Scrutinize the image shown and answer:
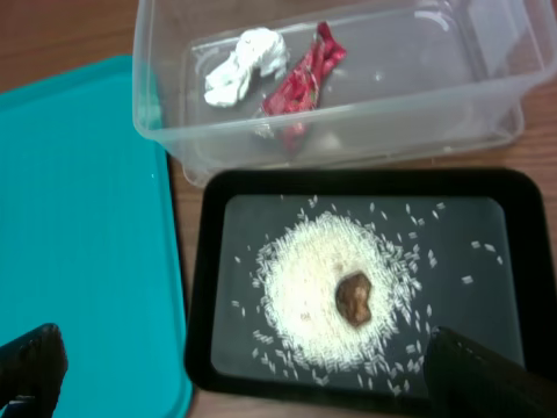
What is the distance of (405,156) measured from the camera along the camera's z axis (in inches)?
14.49

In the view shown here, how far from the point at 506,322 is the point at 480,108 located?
171mm

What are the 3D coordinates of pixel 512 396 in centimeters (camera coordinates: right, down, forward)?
(4.0, 3.2, 6.9)

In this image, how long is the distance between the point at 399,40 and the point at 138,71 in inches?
10.81

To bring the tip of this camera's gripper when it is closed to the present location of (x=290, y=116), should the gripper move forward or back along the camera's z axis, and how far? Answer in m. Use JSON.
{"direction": "forward", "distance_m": 0.194}

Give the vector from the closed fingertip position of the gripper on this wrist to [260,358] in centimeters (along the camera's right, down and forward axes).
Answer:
(-0.7, 9.5, 23.3)

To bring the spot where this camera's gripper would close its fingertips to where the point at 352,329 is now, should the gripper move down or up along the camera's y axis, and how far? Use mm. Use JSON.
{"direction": "down", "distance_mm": 67}

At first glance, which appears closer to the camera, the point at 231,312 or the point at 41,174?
the point at 231,312

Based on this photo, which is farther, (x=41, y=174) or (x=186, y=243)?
(x=41, y=174)

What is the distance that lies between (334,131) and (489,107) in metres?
0.119

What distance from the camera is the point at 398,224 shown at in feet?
1.154

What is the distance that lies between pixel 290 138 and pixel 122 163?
20.6 cm

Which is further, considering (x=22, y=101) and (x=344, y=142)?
(x=22, y=101)

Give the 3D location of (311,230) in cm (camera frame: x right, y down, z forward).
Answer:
(3.0, 2.0, 35.9)

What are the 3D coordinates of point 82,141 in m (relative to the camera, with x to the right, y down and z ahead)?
(-0.231, -0.080, 0.423)

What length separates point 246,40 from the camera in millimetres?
383

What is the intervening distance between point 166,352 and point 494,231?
309 mm

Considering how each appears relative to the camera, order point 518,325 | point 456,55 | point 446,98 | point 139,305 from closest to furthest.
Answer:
point 446,98 < point 518,325 < point 139,305 < point 456,55

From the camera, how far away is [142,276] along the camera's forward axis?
36.3 centimetres

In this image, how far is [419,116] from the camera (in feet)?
0.999

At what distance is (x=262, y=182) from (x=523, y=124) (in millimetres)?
242

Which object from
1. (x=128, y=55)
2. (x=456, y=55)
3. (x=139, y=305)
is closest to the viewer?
(x=139, y=305)

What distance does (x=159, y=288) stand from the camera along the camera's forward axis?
0.358 meters

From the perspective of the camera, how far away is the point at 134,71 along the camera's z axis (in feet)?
1.032

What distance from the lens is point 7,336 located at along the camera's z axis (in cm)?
35.6

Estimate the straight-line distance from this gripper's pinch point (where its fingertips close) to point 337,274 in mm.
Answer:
256

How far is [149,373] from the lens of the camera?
0.333 metres
